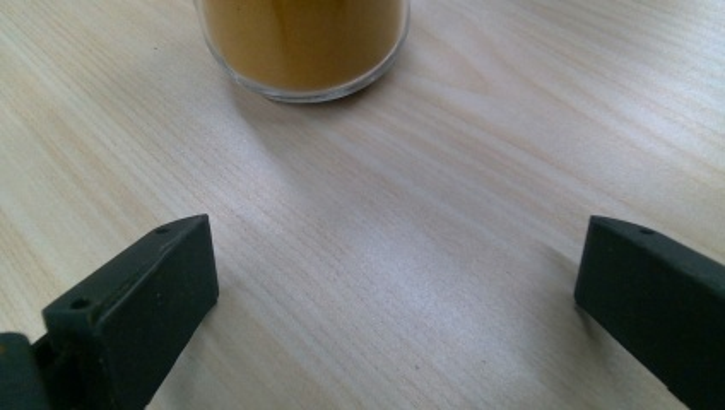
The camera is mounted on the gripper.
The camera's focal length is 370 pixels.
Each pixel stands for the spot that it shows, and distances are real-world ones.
Length of the straight line joining the point at column 306, row 289 and the point at column 366, row 21? Answer in a sentence.
Answer: distance from the point at column 306, row 289 to the point at column 366, row 21 is roughly 102mm
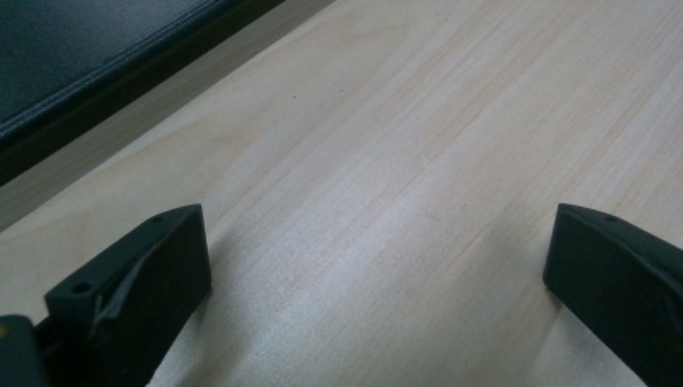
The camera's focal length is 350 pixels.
Length of the straight line joining the point at column 276, row 45 and the point at column 535, row 323? Answer in a sentence.
Answer: distance from the point at column 276, row 45 to the point at column 535, row 323 is roughly 161mm
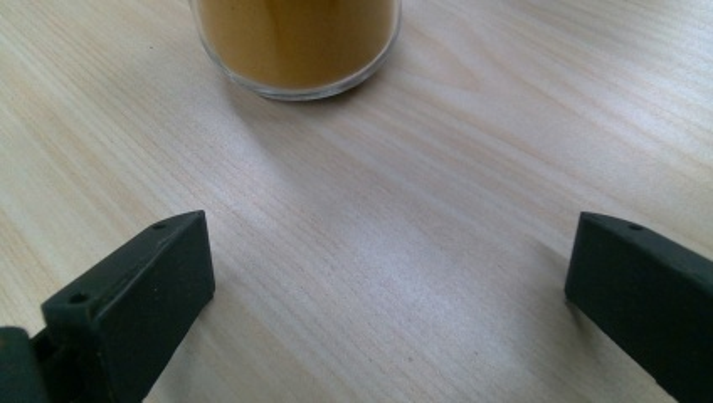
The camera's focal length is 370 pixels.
Length of the straight line joining the point at column 503, row 167 and the point at column 498, row 141? Answer in a sentence.
Answer: distance from the point at column 503, row 167 to the point at column 498, row 141 is roughly 13mm
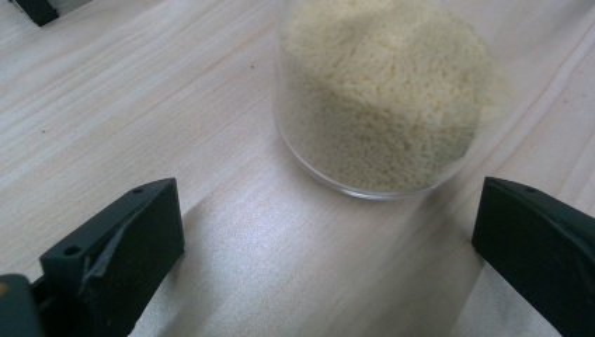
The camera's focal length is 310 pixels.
Length of the straight line joining the point at column 512, row 56 and the point at column 364, row 273? Answer in a sentence.
Answer: distance from the point at column 512, row 56 to the point at column 364, row 273 is roughly 142mm
